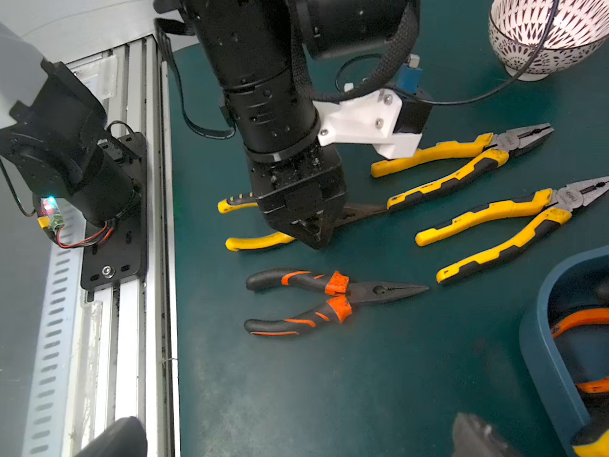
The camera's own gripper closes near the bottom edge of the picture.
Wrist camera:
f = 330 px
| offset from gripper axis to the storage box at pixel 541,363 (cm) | 16.9 right, 7.5 down |
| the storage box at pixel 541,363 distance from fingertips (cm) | 21.4 |
